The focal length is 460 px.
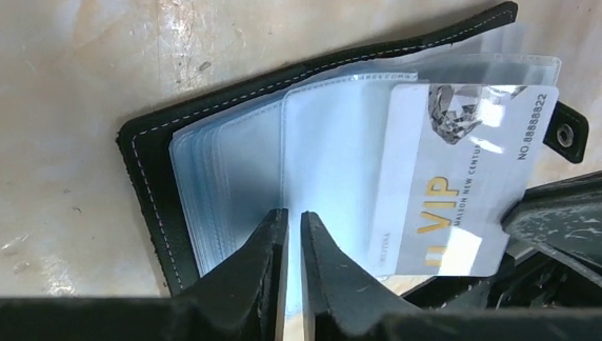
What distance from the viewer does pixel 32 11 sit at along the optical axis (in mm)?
93

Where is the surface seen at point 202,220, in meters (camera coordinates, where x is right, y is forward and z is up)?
(-0.030, 0.138, -0.015)

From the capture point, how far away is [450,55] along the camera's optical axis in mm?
165

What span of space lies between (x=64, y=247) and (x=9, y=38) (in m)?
0.058

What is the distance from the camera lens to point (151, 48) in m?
0.111

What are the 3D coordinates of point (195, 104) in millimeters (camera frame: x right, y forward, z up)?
(-29, 123, 18)

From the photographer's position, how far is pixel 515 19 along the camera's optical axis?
186mm

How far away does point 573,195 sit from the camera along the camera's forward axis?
0.163 m

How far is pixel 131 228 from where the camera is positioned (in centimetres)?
13.3

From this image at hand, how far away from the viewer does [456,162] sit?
6.38 inches

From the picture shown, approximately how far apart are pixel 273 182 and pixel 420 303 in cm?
7.9

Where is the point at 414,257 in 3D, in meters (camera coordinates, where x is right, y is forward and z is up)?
(0.046, 0.186, -0.035)

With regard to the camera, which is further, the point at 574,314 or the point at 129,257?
the point at 129,257

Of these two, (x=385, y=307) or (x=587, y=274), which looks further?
(x=587, y=274)

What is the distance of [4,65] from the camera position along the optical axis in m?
0.095

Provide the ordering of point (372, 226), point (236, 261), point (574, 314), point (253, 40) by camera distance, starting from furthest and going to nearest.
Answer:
1. point (372, 226)
2. point (253, 40)
3. point (236, 261)
4. point (574, 314)

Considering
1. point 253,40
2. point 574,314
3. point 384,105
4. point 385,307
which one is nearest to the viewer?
point 574,314

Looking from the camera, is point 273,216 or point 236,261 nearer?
point 236,261

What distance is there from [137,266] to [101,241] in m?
0.016

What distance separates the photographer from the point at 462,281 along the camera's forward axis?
0.301 metres

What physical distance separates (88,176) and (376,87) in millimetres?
90

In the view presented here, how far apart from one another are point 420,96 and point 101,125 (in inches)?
3.82
